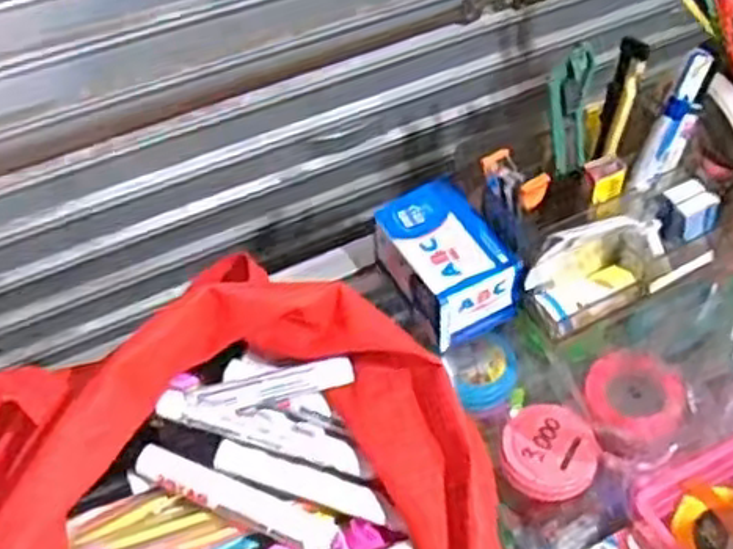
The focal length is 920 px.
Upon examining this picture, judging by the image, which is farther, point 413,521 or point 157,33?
point 157,33

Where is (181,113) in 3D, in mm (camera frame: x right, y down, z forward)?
(-184, -161, 918)

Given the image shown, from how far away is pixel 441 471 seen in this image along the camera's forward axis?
0.45m

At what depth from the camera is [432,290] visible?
559 millimetres

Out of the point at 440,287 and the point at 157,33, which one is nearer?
the point at 440,287

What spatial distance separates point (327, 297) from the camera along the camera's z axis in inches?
18.03

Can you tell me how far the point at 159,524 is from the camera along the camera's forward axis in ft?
1.56

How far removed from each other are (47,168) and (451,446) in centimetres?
61.1

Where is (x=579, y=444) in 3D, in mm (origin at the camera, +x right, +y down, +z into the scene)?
(155, 123, 666)

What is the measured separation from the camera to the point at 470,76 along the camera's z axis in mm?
1074

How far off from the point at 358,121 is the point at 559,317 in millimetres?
531

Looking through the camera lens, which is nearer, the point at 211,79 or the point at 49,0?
the point at 49,0

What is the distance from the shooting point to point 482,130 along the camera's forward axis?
112.4 centimetres

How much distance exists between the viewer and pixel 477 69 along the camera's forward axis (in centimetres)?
107.2

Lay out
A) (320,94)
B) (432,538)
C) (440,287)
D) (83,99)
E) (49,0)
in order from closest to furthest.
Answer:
(432,538)
(440,287)
(49,0)
(83,99)
(320,94)

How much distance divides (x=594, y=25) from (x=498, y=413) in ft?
1.82

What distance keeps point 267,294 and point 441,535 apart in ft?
0.46

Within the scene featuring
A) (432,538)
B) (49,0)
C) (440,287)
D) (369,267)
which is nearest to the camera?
(432,538)

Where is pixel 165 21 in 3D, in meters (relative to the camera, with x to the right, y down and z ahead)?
(-0.185, -0.234, 0.841)

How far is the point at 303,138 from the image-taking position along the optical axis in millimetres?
1021

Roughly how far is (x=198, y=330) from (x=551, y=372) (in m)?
0.36

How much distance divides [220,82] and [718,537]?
0.61 meters

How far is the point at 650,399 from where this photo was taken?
68.5 cm
